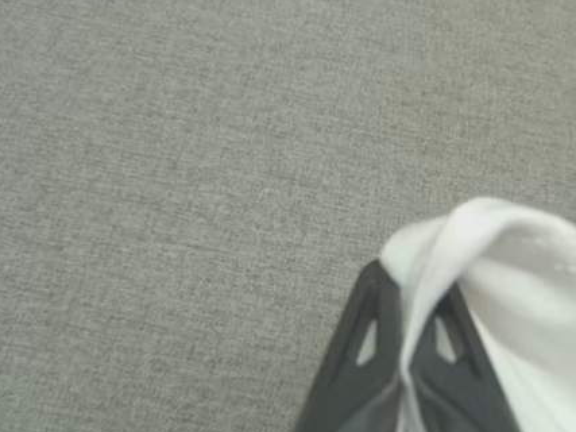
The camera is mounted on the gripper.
Relative to the camera, the point at <155, 347> sits at a depth of 0.17 meters.
Relative to the camera, the point at <49, 388> sits at a depth of 0.17 meters.
Relative to the camera, the point at <281, 201> sits at a depth of 0.20 meters.
Relative to the camera, the point at <259, 284> sits at a depth of 0.18 meters.
